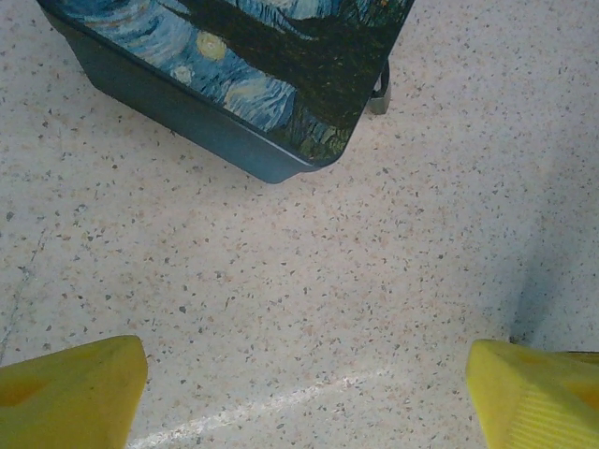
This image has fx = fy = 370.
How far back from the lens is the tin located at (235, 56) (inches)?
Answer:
The tin located at (235, 56) lies at roughly 5.6 in from the camera.
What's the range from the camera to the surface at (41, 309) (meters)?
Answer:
The distance from the camera to the surface at (41, 309) is 0.182 m.
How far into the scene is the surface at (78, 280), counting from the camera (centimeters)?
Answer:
The surface at (78, 280) has a depth from the camera of 18.7 cm.
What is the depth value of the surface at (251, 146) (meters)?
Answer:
The camera is separated from the surface at (251, 146) by 0.162 m.
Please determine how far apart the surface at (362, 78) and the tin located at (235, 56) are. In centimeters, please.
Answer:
As the crow flies, the surface at (362, 78) to the tin located at (235, 56) is 5.6 cm.
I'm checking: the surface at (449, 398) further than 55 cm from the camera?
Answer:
No.
